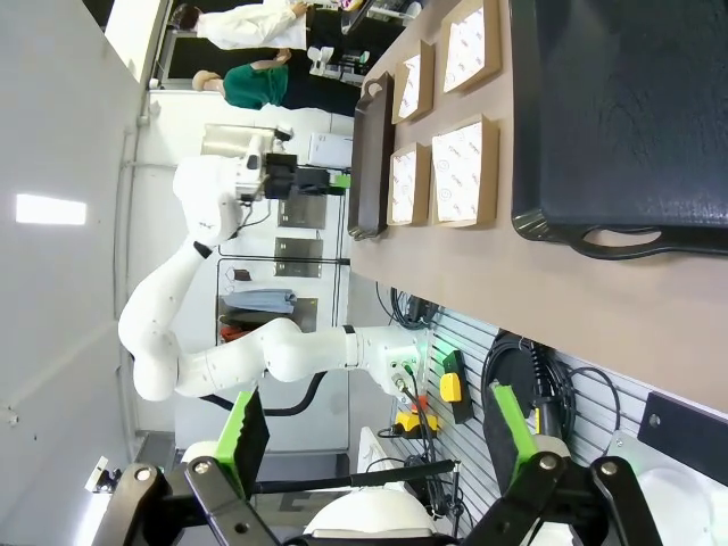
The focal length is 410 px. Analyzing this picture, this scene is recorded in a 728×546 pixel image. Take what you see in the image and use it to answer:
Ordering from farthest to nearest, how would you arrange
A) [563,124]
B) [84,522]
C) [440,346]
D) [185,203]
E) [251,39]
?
[84,522], [251,39], [440,346], [185,203], [563,124]

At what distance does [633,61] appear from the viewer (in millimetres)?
270

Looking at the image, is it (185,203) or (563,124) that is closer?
(563,124)

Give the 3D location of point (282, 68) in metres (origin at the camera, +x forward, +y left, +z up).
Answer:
(2.565, 0.605, 1.483)

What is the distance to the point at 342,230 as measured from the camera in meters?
4.465

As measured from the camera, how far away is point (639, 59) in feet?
0.860

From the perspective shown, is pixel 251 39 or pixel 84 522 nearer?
pixel 251 39

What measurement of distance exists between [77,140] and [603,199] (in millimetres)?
3325

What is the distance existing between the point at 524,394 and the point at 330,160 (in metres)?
3.997

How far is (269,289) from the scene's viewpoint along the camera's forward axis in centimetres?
425.4

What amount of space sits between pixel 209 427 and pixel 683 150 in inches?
185.80

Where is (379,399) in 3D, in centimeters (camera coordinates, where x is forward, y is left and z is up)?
(345.7, -8.3, -100.9)

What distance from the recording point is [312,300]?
4440 millimetres

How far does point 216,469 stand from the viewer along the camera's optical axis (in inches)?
3.42

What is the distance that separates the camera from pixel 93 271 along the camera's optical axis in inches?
118.93

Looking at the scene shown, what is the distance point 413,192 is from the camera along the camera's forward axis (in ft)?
2.311

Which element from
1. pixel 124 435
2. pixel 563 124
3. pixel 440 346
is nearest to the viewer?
pixel 563 124

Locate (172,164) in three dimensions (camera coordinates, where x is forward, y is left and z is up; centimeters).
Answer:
(391.5, 209.0, 125.1)

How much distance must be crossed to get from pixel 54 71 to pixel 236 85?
130.6 cm

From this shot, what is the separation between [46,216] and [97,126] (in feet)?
3.444

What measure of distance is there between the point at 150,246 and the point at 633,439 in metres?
4.430

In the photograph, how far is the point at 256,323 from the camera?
405.1 cm

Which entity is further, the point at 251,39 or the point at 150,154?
the point at 150,154
